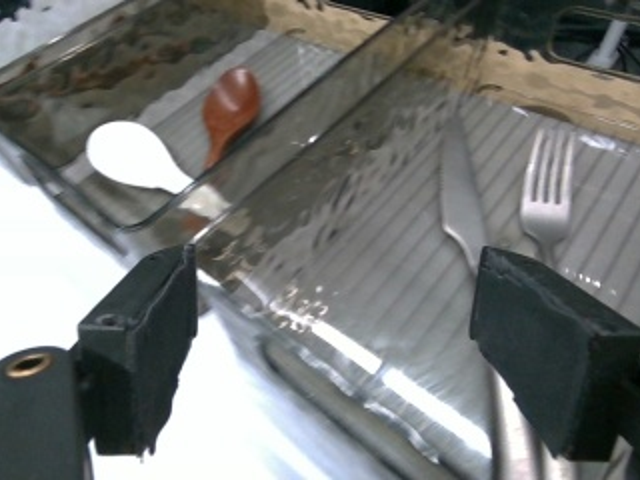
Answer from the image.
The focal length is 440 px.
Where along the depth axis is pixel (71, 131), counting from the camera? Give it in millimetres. approximately 289 millimetres
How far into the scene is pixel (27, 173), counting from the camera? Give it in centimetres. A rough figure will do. approximately 24 centimetres
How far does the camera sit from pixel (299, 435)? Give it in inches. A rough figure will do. approximately 7 inches
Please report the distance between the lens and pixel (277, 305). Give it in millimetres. approximately 220 millimetres
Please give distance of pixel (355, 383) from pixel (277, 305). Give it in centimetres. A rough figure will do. approximately 5 centimetres
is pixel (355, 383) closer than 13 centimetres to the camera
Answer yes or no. no
